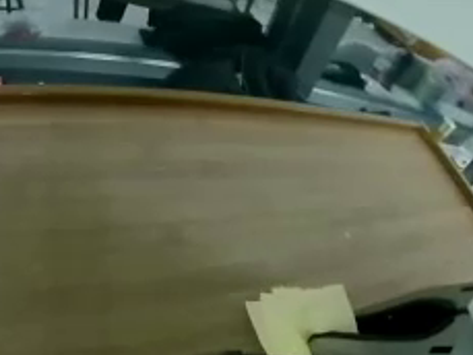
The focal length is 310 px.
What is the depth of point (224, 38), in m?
0.785
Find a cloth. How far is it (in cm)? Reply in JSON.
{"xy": [300, 318], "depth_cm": 19.5}
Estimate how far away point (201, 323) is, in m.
0.196
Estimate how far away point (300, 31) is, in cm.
69.9
